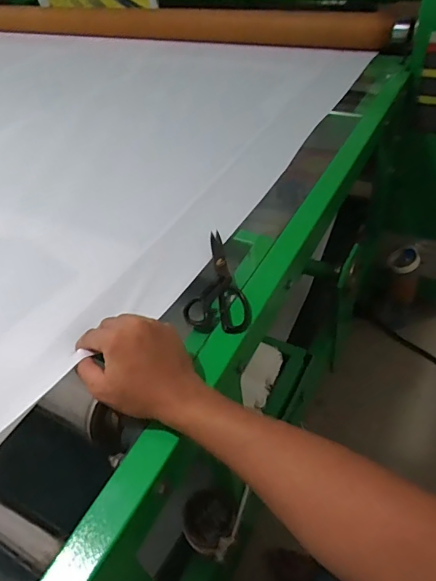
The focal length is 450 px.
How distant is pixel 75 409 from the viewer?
49.2 cm

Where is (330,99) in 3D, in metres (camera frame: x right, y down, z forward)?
(0.256, -0.436, 1.028)

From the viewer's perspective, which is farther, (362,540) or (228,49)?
(228,49)

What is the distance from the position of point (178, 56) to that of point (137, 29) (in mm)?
704

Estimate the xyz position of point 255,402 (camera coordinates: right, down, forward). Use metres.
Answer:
(0.069, 0.208, 0.837)

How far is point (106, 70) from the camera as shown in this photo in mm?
1349

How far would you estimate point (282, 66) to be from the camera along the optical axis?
3.563 feet

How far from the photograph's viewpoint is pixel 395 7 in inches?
46.70

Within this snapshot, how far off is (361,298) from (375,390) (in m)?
0.342

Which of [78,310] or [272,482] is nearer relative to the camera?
[272,482]

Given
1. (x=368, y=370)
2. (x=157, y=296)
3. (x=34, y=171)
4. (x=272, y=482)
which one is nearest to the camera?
(x=272, y=482)

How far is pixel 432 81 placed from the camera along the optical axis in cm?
116.1

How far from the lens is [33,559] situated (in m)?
0.483

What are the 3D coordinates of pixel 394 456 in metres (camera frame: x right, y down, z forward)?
(0.559, 0.524, 1.424)

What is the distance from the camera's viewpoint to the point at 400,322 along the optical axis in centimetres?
162.6

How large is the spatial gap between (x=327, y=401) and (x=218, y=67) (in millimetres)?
1058

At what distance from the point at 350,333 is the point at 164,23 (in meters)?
1.386

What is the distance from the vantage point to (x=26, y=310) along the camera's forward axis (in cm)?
64.2

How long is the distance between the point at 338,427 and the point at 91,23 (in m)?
1.827

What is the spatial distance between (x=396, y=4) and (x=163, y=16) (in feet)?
3.172

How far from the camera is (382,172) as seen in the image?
47.27 inches

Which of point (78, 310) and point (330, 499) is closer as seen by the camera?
point (330, 499)

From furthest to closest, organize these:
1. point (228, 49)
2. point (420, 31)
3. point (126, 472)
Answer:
point (228, 49) > point (420, 31) > point (126, 472)
